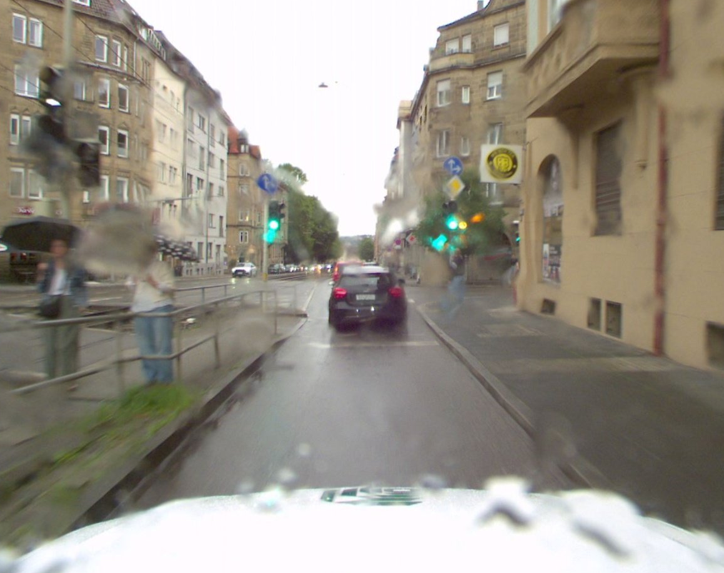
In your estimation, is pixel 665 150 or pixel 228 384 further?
pixel 665 150

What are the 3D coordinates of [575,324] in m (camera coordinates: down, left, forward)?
(0.75, -4.35, 12.34)

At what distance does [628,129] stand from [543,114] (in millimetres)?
2826

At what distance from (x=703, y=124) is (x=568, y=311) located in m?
5.84

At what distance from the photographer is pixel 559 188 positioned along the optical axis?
1391cm

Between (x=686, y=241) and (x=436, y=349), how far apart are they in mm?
4147

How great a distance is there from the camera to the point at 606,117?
10775 millimetres

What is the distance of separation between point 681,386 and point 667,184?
328 cm

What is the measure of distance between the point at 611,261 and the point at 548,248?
457cm

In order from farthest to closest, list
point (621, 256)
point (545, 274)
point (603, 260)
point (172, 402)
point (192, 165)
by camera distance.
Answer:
point (192, 165) > point (545, 274) > point (603, 260) > point (621, 256) > point (172, 402)

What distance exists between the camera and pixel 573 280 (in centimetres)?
1255

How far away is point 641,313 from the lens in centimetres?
940

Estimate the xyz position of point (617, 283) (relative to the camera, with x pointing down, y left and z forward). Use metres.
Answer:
(-0.07, -4.37, 10.36)

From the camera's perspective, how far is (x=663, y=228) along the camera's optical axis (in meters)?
8.60

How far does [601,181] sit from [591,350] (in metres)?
3.62

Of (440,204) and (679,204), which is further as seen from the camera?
(440,204)

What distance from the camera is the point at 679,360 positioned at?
8293mm

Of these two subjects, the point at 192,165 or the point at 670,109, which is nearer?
the point at 670,109

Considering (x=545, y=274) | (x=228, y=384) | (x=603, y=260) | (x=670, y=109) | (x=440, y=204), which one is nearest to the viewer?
(x=228, y=384)

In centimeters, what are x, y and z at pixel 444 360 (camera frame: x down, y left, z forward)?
(109, -126, 926)

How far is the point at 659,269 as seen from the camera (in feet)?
28.4

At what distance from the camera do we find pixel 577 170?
12230mm

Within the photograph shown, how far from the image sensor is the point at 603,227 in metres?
11.2
